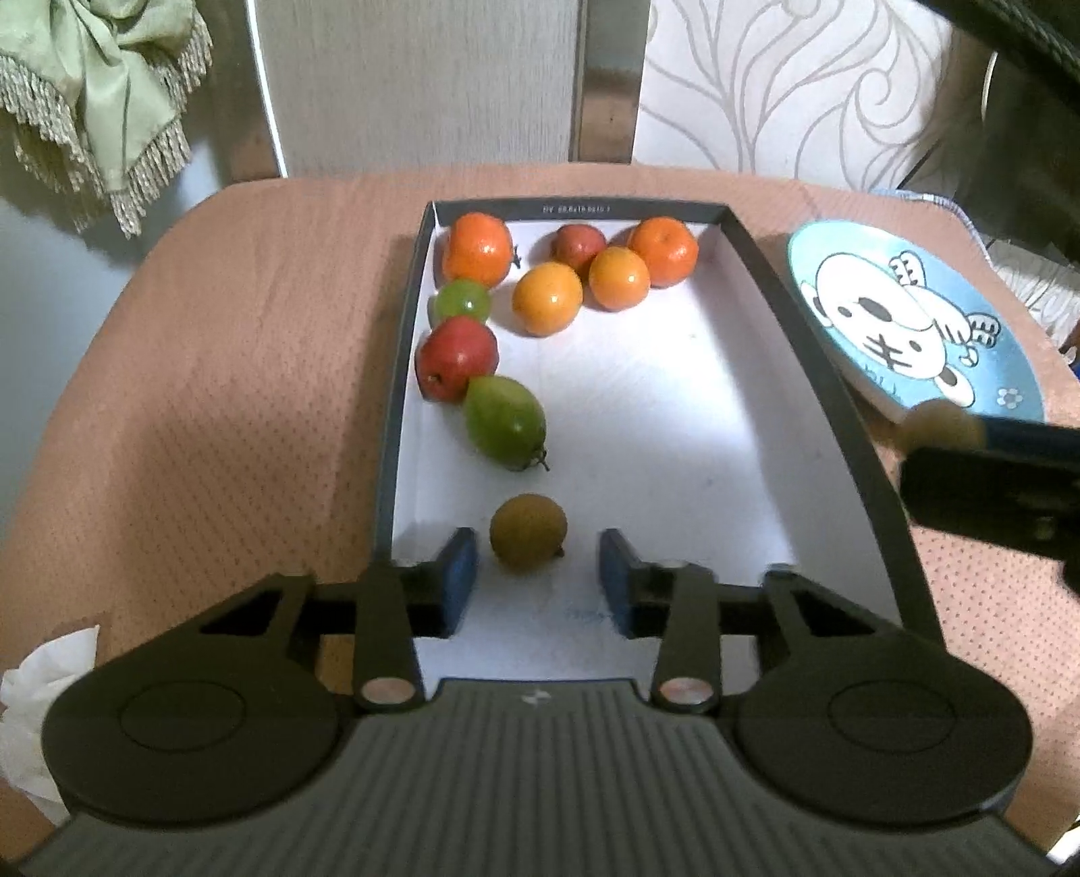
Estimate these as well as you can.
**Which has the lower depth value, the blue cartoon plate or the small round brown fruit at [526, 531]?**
the small round brown fruit

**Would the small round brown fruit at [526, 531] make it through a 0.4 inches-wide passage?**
no

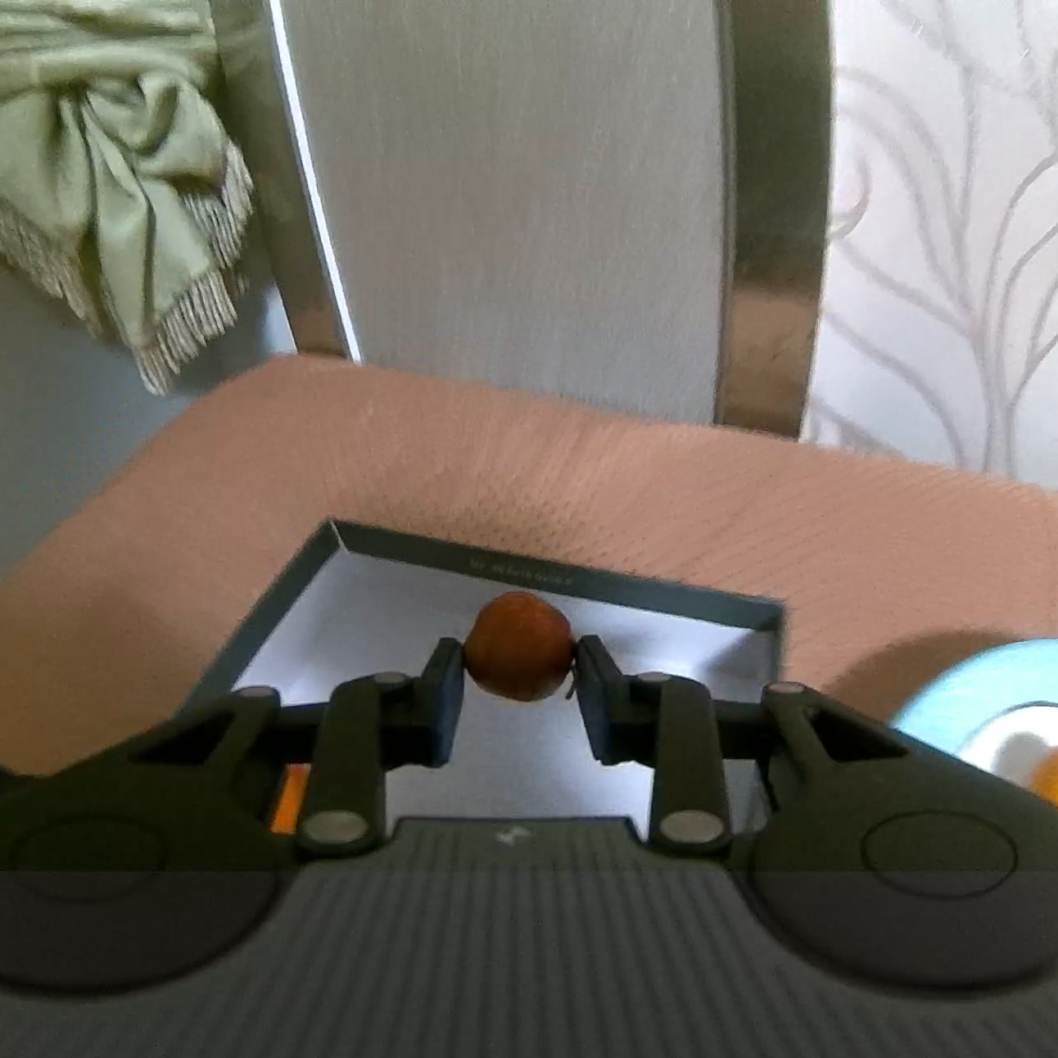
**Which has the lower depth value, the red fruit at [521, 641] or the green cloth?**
the red fruit

